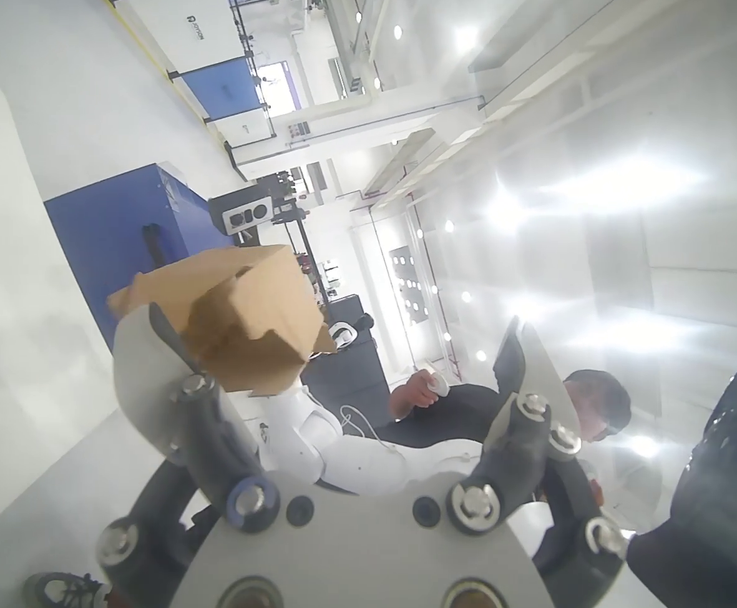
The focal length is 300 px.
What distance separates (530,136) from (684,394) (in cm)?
492.5

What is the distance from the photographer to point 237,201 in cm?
32.4

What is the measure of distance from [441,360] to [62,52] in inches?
329.54

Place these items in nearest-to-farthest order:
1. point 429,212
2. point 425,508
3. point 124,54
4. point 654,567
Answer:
point 425,508 < point 654,567 < point 124,54 < point 429,212

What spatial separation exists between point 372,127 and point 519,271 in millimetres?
4100

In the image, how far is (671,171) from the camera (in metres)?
3.68

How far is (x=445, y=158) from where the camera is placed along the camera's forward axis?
677.6 centimetres

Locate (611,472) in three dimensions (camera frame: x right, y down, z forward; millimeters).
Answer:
(4734, 3294, 5511)

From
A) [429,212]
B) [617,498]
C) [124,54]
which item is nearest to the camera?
[124,54]

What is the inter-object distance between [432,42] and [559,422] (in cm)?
670.1

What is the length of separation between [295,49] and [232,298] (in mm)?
7140

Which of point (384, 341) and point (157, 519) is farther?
point (384, 341)

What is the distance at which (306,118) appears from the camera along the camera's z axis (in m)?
5.48

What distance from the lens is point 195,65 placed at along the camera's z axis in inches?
139.40

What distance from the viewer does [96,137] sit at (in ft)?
5.84

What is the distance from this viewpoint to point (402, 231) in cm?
821.7

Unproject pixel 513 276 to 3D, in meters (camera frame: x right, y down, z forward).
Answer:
(3.079, -0.588, 6.285)

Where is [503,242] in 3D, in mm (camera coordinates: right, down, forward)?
(2860, -1303, 6296)

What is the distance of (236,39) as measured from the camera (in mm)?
3379

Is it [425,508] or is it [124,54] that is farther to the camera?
[124,54]

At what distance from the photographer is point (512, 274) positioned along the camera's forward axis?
630.4cm

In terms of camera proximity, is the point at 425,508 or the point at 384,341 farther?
the point at 384,341

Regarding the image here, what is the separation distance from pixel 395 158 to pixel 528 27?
11.780ft
